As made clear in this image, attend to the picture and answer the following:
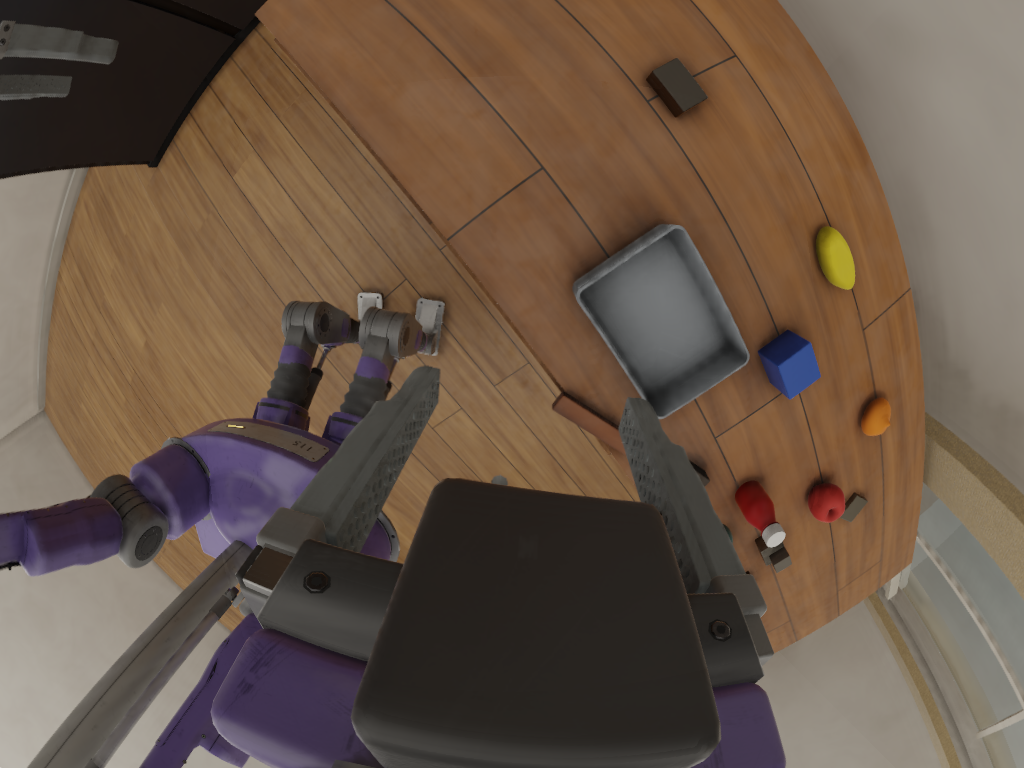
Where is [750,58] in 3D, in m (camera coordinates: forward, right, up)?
(0.259, 0.255, 0.348)

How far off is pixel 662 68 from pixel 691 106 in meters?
0.046

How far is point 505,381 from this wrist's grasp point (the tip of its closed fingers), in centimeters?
109.4

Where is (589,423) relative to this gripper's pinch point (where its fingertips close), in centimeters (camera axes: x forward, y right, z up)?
(26.0, 7.8, -3.7)

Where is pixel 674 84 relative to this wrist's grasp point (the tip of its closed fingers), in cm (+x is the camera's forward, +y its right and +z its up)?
(9.9, 14.2, 28.5)

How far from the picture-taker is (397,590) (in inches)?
1.30

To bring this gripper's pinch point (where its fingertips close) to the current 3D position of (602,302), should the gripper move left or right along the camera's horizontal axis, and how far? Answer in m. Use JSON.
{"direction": "right", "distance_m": 0.083}

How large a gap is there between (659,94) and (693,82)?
0.124 feet

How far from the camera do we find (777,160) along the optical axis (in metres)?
0.304

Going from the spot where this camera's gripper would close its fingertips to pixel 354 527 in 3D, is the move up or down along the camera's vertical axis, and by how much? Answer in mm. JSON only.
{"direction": "down", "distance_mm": 27}

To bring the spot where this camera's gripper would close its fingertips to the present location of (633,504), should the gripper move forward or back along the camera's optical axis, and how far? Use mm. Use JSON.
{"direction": "back", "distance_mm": 120}

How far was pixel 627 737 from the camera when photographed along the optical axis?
21mm

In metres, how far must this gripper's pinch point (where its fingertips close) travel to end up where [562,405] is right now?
0.258

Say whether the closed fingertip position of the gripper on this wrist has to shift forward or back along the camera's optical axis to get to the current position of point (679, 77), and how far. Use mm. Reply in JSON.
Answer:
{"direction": "forward", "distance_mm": 95}

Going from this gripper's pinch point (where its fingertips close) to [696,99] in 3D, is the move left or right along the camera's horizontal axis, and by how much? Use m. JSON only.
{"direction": "right", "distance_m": 0.164}

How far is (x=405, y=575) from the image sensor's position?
0.035m

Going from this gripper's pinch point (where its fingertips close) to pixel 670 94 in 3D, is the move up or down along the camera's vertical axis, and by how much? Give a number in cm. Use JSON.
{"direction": "up", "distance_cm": 27.5}

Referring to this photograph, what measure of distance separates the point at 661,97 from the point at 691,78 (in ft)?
0.125

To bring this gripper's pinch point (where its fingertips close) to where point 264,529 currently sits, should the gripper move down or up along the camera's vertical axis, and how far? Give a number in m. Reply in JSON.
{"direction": "down", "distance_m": 0.024}

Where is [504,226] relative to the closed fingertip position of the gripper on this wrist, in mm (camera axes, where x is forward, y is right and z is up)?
(196, -16, 162)
